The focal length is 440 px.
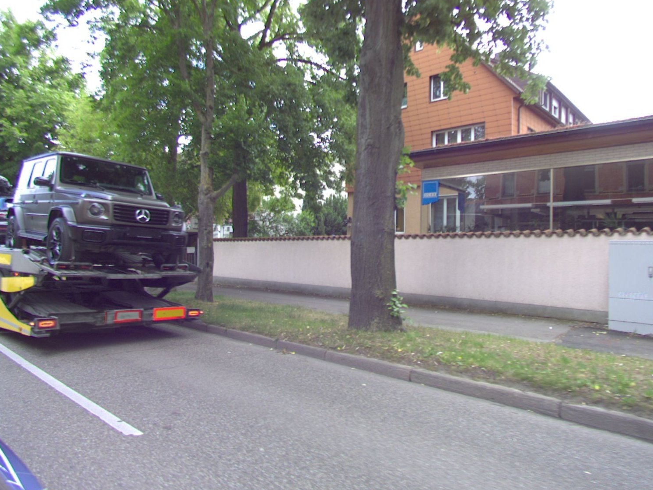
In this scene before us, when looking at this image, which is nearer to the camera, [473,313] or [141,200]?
[141,200]

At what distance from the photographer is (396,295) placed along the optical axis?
23.0 ft

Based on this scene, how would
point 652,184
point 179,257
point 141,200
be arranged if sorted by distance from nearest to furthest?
point 141,200
point 179,257
point 652,184

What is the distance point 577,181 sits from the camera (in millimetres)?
14287

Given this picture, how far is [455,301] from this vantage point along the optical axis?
10238mm

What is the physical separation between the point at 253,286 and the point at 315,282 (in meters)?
3.14

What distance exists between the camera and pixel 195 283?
8031mm

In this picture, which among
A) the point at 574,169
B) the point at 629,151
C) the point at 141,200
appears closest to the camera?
the point at 141,200

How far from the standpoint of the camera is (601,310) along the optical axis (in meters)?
8.13

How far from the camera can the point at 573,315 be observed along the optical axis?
8.46 metres

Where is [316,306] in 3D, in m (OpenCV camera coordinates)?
(-0.26, 1.54, 11.20)

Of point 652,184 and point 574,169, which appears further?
point 652,184

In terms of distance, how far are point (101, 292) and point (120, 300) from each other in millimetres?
677

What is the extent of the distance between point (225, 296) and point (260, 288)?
1746 mm

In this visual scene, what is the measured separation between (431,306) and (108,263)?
707 cm

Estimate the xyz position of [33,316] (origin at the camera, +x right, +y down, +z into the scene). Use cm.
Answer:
(-457, 108, 707)

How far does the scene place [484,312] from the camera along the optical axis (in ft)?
31.8

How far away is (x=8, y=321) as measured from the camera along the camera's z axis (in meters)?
7.02

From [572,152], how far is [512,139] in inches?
56.9

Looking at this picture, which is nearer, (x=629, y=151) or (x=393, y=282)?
(x=393, y=282)

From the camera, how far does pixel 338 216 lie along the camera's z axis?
3806 cm

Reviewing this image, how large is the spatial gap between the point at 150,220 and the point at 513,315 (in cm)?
736

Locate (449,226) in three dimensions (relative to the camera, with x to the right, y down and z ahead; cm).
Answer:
(400, -57, 1394)
